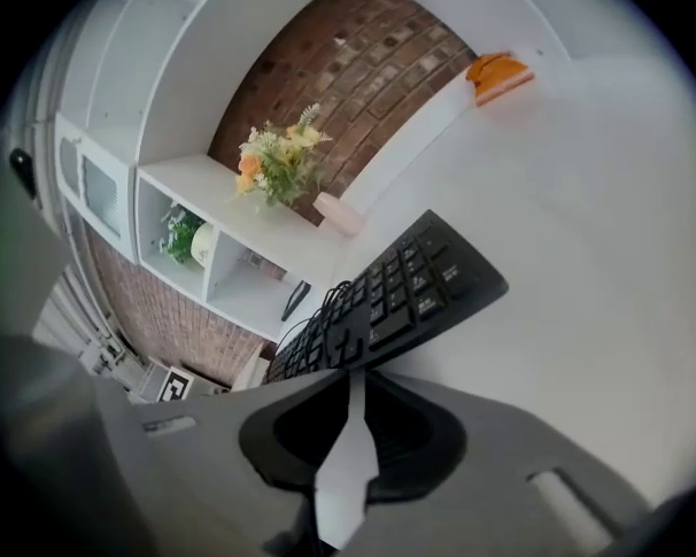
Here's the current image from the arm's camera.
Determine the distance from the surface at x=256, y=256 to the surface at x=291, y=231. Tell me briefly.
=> A string stretched from the surface at x=256, y=256 to the surface at x=291, y=231 would measure 37.7 cm.
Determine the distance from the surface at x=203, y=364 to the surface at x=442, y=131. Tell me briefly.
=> A string stretched from the surface at x=203, y=364 to the surface at x=442, y=131 would measure 243.0 cm.
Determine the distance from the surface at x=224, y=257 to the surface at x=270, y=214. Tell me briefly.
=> A string stretched from the surface at x=224, y=257 to the surface at x=270, y=214 would measure 15.8 cm.
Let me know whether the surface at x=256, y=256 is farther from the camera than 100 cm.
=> no
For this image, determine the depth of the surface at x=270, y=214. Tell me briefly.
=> From the lens, the surface at x=270, y=214 is about 38.8 cm away.
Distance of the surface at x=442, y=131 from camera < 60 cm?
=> yes
